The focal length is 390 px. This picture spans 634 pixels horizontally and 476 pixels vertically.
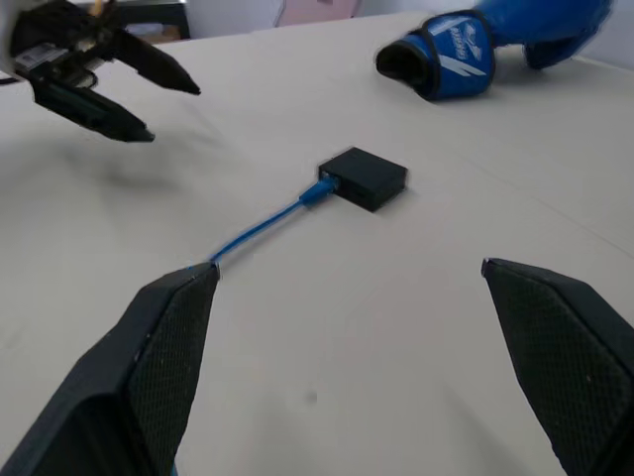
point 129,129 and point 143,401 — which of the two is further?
point 129,129

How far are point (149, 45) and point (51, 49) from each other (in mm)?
79

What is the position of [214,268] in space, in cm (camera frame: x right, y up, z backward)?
(-2.4, -0.8, -9.7)

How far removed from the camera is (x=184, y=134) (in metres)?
0.353

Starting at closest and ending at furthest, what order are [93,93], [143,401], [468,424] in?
1. [143,401]
2. [468,424]
3. [93,93]

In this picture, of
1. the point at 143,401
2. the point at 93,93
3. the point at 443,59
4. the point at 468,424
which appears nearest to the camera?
the point at 143,401

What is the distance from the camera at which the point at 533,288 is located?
80mm

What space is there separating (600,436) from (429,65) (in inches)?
16.86

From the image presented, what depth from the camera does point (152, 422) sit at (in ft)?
0.205

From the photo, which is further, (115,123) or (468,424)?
(115,123)

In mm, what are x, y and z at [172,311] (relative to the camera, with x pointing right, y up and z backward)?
(-26, -14, -71)

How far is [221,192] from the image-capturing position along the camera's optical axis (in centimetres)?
28.5

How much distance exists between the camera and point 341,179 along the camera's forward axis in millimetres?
281

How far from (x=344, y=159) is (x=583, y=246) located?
6.70 inches

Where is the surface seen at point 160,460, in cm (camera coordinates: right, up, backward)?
(-2.6, -3.8, -6.6)

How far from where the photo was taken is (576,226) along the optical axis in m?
0.261

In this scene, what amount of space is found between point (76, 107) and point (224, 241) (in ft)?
0.425

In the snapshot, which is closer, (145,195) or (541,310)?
(541,310)

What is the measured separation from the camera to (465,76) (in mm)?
422

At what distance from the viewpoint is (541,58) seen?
1.621ft

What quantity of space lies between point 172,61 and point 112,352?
0.317 m

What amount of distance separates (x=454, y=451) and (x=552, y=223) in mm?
189

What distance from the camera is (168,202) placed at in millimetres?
275
